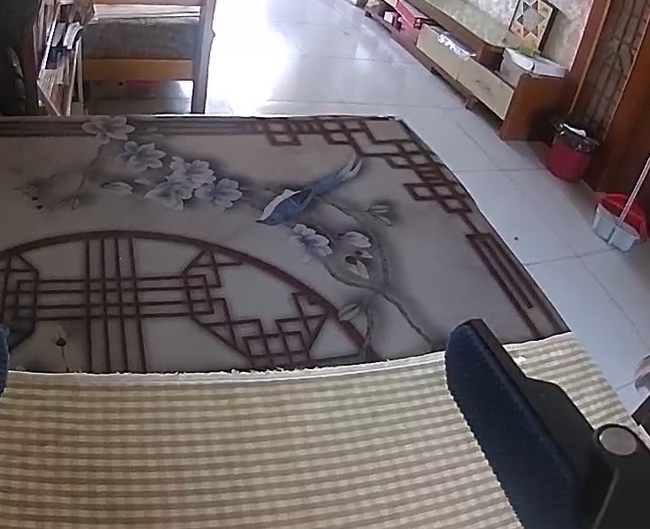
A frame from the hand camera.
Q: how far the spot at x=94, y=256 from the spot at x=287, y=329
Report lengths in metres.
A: 0.20 m
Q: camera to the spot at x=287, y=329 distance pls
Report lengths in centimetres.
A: 48 cm
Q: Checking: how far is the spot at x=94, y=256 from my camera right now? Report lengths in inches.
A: 19 in
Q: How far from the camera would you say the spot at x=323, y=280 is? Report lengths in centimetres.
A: 54 cm
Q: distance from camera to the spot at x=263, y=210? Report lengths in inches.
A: 24 in
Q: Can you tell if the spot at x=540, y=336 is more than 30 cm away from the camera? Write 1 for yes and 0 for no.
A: 1
